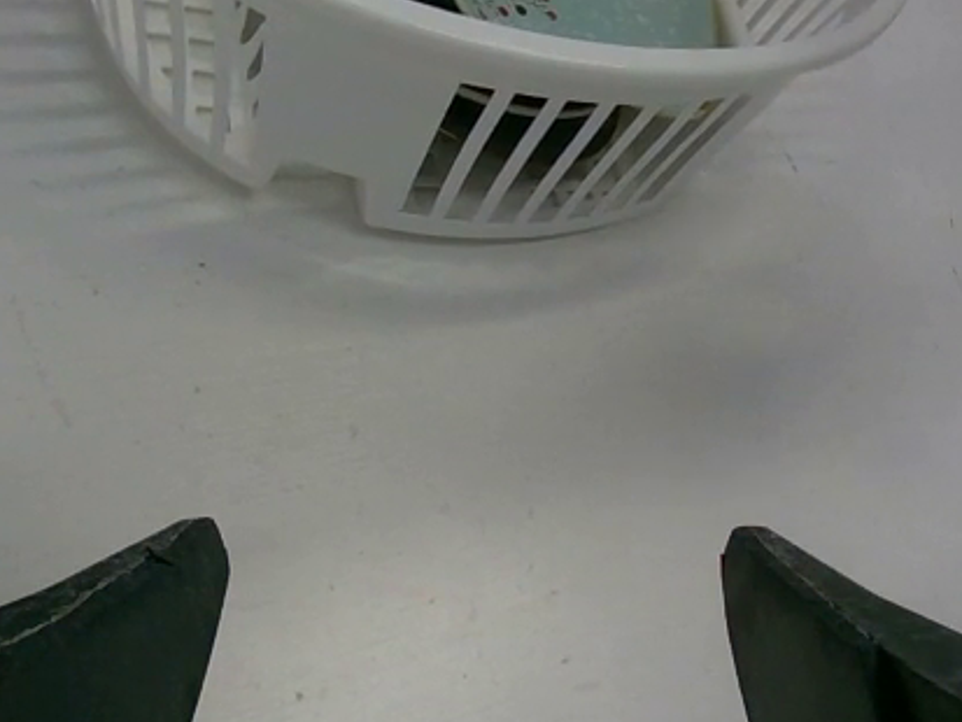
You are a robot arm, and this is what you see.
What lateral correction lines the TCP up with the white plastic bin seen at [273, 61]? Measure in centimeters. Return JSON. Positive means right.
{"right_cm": -8.2}

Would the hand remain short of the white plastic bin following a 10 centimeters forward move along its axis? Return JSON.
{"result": true}

